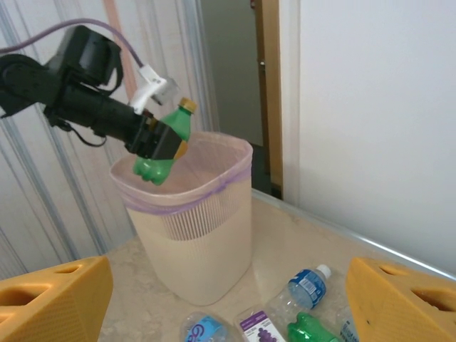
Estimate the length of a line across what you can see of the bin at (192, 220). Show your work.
Real span: about 24.4 cm
Edges: (142, 241), (250, 192)
Span in pixels = sqrt((250 - 142)^2 + (241 - 192)^2) = 119 px
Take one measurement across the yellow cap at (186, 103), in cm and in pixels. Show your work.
Real span: about 2.9 cm
Edges: (180, 100), (195, 108)
Span in pixels = sqrt((195 - 180)^2 + (108 - 100)^2) = 17 px
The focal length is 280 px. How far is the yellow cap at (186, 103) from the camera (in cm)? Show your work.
Depth = focal length * real span / span in pixels = 280 * 2.9 / 17 = 47.8 cm
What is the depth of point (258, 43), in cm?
216.3
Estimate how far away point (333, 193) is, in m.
0.826
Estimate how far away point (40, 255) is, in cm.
73.0
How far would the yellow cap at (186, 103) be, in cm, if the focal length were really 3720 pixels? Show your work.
Depth = focal length * real span / span in pixels = 3720 * 2.9 / 17 = 634.6 cm
